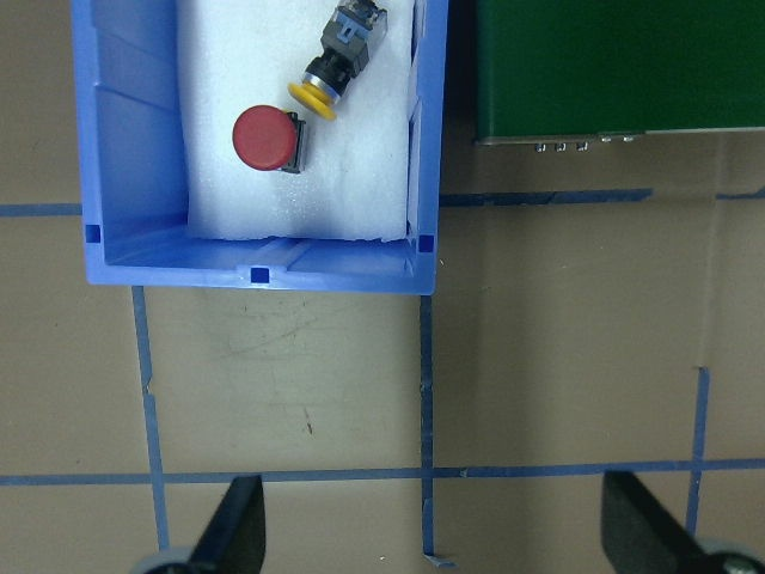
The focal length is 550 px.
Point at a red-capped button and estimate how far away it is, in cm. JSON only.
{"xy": [264, 130], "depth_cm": 33.1}
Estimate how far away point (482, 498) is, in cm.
49.8
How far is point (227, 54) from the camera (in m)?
0.396
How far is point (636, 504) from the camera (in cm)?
12.6
